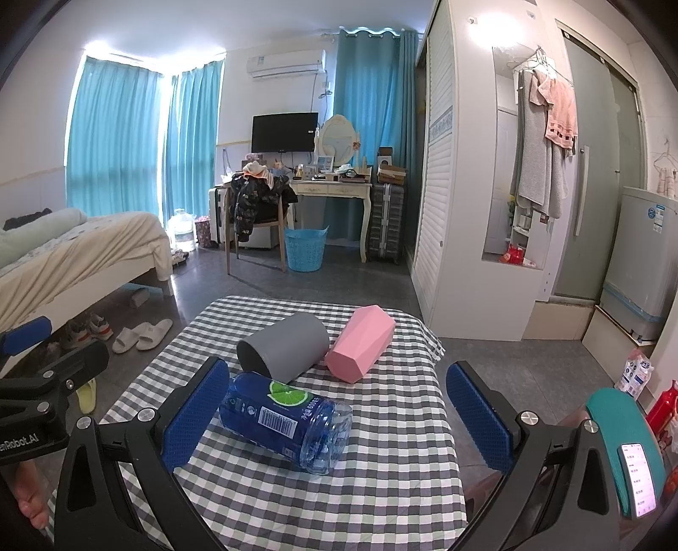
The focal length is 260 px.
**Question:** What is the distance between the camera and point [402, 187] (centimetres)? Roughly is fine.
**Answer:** Somewhere near 206 centimetres.

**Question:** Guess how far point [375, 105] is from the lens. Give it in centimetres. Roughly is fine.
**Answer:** Point [375, 105] sits about 215 centimetres away.

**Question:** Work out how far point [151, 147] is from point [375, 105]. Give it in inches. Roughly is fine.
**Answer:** About 111 inches, straight-line.

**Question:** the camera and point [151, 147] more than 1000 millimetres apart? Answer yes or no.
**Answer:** yes

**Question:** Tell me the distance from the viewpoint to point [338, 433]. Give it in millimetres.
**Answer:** That's 198 millimetres.

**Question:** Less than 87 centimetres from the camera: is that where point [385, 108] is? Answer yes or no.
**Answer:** no

